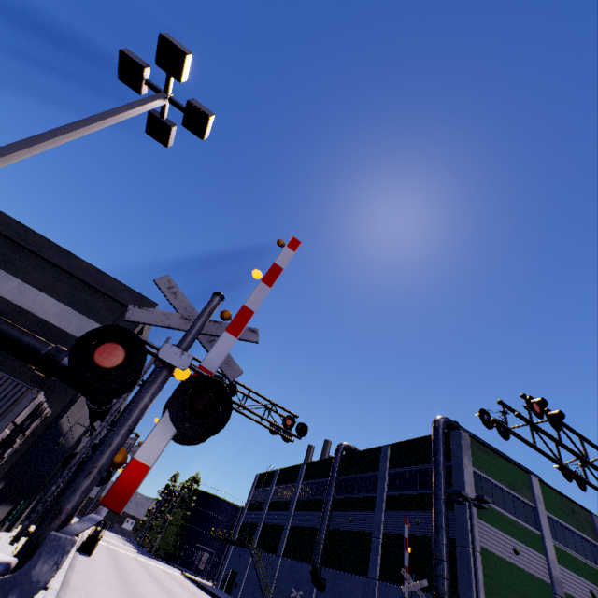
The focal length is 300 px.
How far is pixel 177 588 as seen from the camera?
2708 centimetres

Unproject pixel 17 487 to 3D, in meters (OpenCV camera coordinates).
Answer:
(-12.99, 8.68, 13.79)

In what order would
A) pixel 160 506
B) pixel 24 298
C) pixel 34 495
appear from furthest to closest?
1. pixel 160 506
2. pixel 34 495
3. pixel 24 298

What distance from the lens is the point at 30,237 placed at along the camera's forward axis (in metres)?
14.9

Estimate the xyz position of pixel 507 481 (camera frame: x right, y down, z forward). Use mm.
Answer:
(16239, 14204, 23250)

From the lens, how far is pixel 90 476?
2.95 metres

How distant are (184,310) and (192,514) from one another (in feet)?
244

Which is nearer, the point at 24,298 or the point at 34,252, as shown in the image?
the point at 24,298

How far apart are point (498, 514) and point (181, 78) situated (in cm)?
2990

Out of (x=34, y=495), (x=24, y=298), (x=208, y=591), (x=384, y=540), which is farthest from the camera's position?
(x=208, y=591)

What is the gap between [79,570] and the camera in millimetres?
16969

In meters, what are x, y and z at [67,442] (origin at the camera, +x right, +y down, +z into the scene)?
(-13.87, 8.60, 17.94)

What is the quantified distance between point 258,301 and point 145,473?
112 inches

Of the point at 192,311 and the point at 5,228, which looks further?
the point at 5,228

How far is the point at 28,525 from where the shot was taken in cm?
930

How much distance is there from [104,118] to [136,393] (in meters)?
10.7

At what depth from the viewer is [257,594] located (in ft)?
110

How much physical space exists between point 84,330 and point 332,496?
92.2ft

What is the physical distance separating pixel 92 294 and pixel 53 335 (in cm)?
260

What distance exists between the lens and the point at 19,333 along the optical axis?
1173 cm

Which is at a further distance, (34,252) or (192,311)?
(34,252)

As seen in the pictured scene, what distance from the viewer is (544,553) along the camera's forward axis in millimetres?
21328

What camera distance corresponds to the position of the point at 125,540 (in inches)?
2813
